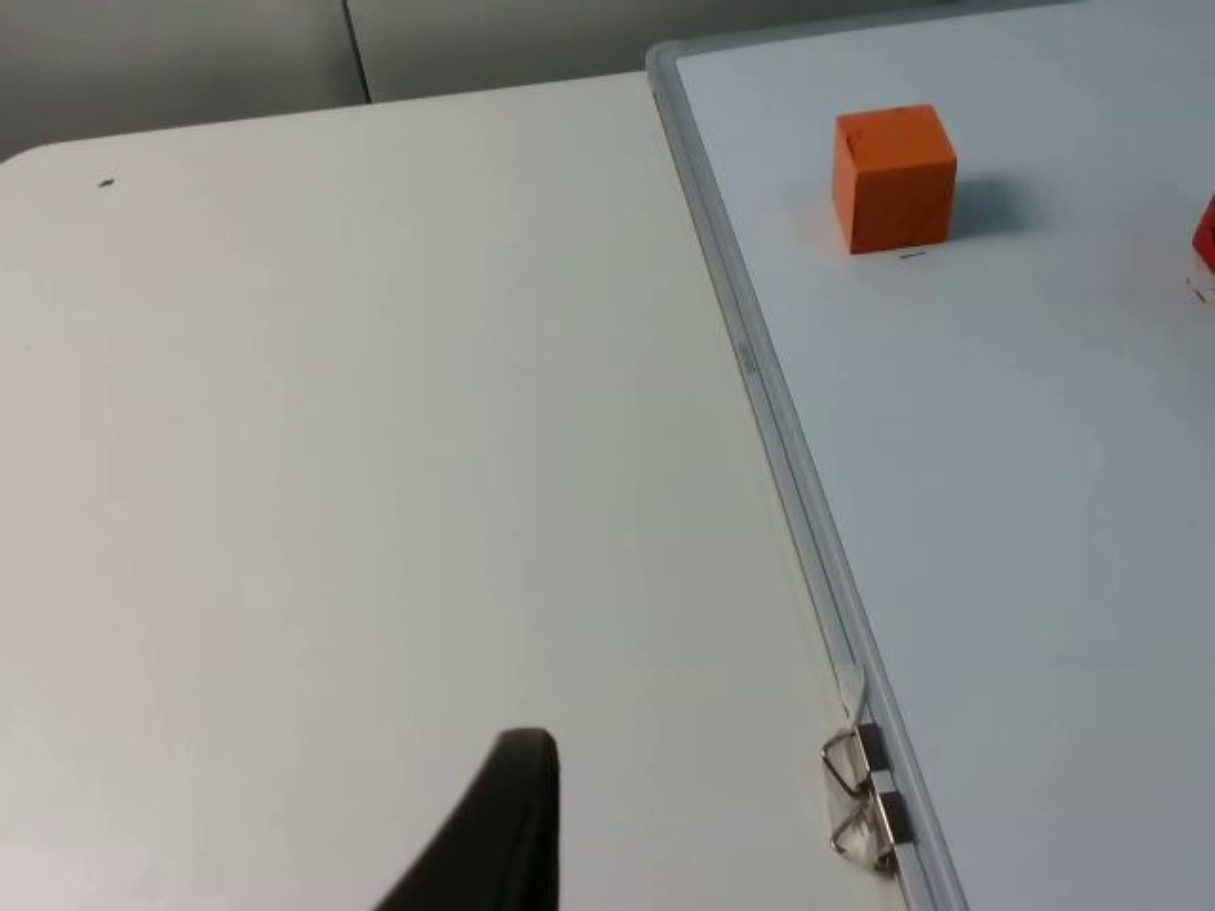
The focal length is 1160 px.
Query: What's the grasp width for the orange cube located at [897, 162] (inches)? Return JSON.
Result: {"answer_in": 2.4}
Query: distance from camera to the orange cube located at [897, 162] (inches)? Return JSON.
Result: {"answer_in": 22.2}
